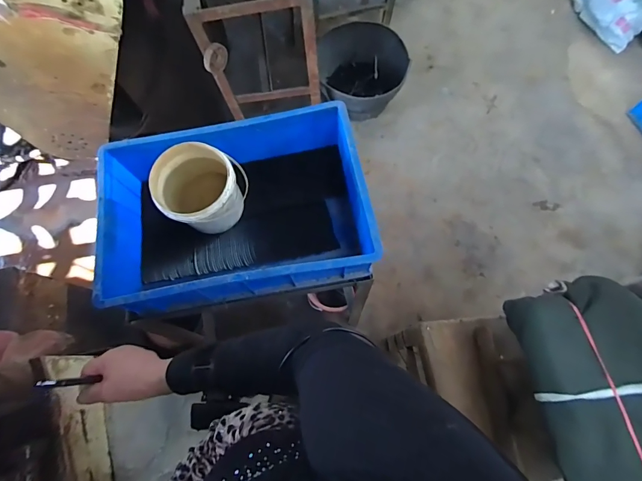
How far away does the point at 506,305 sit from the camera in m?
0.721

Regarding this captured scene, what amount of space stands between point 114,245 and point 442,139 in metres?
1.333

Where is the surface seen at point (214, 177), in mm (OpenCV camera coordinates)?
(-240, -143, 808)

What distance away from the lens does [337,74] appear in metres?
1.624

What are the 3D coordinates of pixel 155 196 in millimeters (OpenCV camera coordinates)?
(-318, -85, 689)

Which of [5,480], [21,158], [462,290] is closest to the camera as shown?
[5,480]

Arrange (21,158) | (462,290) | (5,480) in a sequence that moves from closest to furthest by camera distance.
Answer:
(5,480) → (462,290) → (21,158)

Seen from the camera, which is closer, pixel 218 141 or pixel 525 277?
pixel 218 141

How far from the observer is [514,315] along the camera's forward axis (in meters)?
0.694

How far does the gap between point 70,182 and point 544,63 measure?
2.244 meters

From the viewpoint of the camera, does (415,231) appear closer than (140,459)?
No

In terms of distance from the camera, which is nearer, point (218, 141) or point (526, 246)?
point (218, 141)

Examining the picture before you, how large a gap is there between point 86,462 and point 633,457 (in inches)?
33.00

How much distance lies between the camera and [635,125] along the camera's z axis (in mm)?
1592

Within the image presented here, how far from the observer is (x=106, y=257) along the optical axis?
0.654 meters

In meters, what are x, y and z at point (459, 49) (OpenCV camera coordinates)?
(0.668, -0.922, 1.727)

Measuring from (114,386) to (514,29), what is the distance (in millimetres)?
2135

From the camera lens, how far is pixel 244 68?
1.770 meters

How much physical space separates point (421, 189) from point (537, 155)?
0.547 metres

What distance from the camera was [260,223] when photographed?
0.829 metres

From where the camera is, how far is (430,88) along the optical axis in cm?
170.8

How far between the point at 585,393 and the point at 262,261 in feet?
2.113

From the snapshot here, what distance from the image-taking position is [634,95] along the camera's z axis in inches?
64.61
